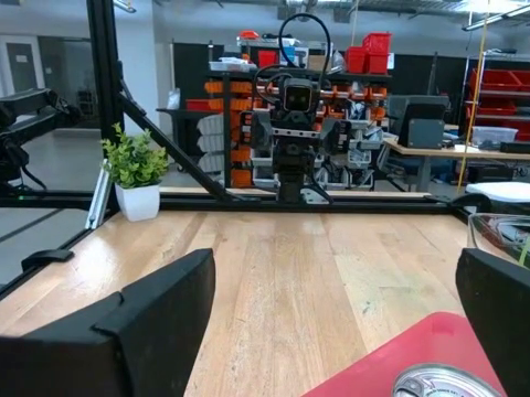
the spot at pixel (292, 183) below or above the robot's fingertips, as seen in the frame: above
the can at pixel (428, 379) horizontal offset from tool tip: right: 8.9 cm
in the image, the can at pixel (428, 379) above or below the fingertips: below
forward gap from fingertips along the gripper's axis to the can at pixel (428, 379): 11.4 cm
